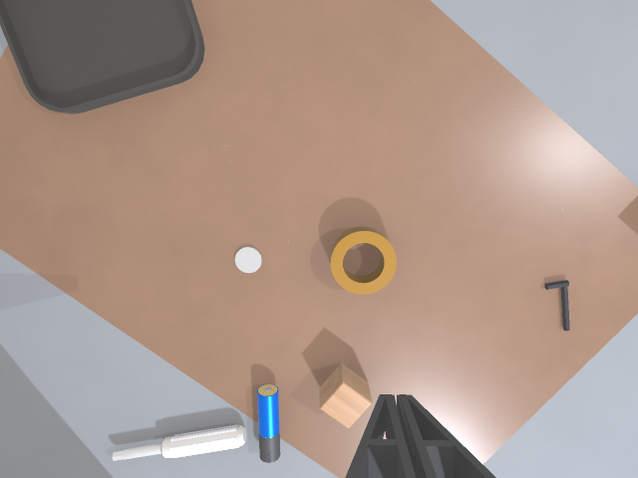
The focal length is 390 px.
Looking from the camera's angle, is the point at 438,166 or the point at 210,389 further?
the point at 210,389

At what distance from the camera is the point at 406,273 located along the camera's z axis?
31.9 centimetres

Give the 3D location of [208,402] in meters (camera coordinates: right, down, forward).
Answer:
(-0.098, 0.146, 0.346)

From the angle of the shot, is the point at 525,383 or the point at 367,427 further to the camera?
the point at 525,383

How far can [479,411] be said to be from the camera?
1.131ft

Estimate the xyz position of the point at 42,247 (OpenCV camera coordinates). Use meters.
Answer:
(-0.226, 0.007, 0.317)

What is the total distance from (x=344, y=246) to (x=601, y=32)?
0.794ft

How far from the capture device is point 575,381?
0.338 m

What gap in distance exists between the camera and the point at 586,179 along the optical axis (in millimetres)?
302

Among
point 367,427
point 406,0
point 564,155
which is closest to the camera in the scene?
point 367,427

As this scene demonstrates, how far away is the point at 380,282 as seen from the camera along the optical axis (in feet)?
0.986

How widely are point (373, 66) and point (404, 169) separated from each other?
8.0 centimetres

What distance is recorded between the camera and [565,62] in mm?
285

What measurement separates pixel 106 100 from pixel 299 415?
30.1 centimetres

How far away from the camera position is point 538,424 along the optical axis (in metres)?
0.347

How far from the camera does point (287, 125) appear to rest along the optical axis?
11.62 inches

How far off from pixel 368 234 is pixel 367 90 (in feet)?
0.354
